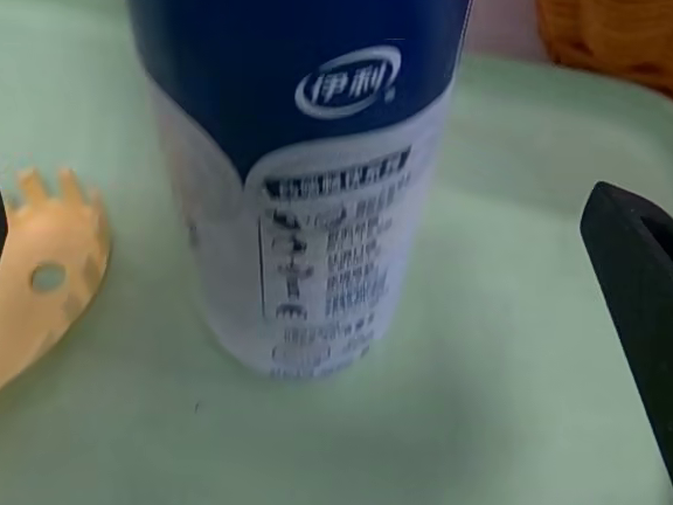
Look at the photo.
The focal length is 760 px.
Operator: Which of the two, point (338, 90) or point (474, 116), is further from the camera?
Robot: point (474, 116)
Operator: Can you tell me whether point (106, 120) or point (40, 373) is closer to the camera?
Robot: point (40, 373)
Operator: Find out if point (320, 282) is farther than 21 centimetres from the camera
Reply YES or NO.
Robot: NO
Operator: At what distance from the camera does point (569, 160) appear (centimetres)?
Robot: 23.5
